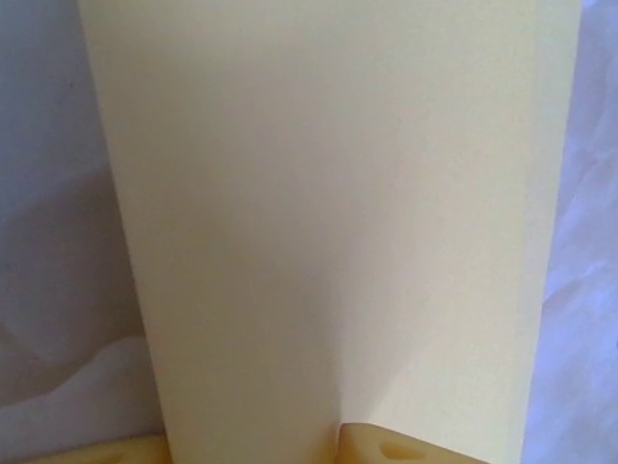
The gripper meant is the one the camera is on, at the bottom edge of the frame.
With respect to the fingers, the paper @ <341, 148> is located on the right.
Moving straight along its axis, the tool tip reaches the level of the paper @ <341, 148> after 0.014 m.
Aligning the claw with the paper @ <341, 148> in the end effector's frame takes 0.014 m to the right and 0.047 m up.
